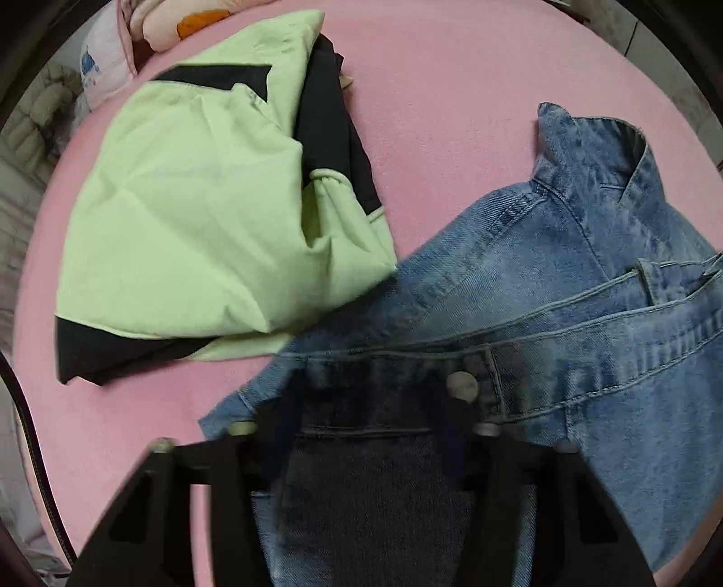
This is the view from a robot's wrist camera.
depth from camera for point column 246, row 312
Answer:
About 10.4 centimetres.
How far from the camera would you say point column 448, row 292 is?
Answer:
About 12.2 centimetres.
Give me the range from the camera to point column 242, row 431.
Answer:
About 7.4 centimetres.
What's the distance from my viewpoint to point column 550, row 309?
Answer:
About 11.9 centimetres.
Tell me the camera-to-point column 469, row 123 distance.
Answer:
About 16.1 centimetres.
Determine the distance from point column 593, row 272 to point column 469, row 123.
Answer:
About 13.5 centimetres.
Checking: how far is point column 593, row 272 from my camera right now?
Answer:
About 11.8 centimetres.
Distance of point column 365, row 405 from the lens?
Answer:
About 11.9 centimetres.
